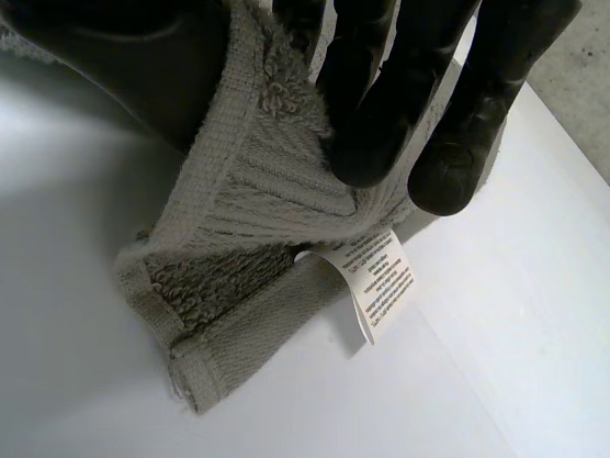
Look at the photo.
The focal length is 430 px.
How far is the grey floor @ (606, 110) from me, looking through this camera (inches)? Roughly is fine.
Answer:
22 in
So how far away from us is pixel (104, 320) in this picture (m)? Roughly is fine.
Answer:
0.11 m
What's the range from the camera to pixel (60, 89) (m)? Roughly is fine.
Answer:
0.14 m
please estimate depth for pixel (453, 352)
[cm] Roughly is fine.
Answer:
19 cm
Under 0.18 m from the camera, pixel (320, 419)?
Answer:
yes
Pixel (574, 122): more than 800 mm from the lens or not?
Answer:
no
